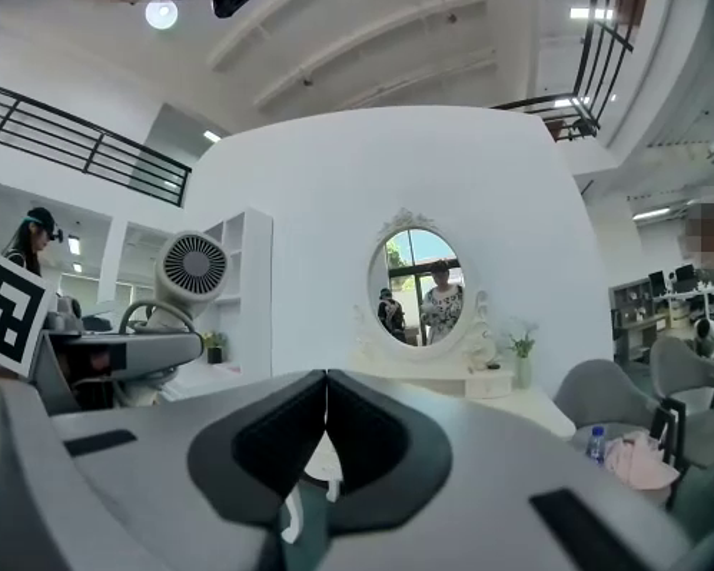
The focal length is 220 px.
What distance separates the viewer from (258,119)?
3.488 metres

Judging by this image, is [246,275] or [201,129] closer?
[246,275]

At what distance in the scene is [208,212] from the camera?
188.1 cm

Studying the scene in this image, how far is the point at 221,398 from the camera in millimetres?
71

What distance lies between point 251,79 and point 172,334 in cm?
527.1

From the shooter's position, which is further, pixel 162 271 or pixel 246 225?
pixel 246 225

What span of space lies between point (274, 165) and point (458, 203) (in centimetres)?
142.7

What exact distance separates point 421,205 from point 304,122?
128.0 cm

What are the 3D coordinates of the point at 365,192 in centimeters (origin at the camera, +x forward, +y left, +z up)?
(115.1, -5.8, 52.1)

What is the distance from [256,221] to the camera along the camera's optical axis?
1.312 m

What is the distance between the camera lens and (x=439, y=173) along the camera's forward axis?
39.33 inches

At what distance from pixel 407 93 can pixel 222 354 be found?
5.616 meters

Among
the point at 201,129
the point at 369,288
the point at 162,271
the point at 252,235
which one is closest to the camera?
the point at 162,271

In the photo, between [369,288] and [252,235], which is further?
[252,235]

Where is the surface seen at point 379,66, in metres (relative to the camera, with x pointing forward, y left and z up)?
(3.076, -0.628, 4.289)

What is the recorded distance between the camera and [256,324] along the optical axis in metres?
1.270

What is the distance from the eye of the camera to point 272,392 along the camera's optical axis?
0.083 meters

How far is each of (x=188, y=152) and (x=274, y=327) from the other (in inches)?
158.25

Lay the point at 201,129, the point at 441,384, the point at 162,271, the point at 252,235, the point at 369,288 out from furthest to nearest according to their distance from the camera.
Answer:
the point at 201,129
the point at 252,235
the point at 369,288
the point at 441,384
the point at 162,271

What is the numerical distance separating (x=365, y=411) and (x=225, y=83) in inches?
214.53

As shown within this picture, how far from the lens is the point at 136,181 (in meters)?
1.768

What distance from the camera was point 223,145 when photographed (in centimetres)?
197.0

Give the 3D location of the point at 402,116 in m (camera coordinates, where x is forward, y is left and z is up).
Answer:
(1.114, -0.319, 1.034)
